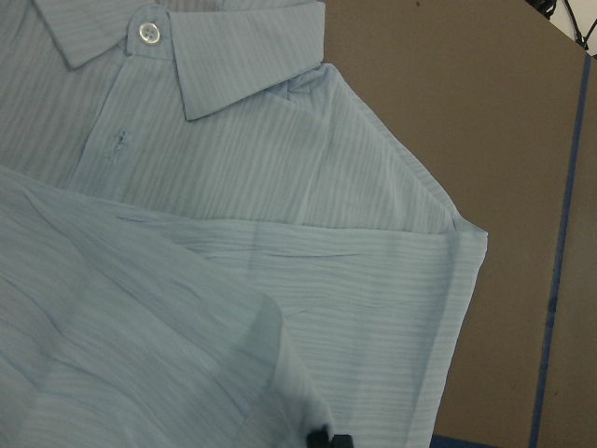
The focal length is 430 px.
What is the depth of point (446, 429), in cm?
32.1
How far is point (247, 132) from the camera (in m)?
0.274
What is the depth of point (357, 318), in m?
0.294
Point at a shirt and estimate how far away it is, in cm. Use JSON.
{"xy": [235, 148], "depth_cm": 26.9}
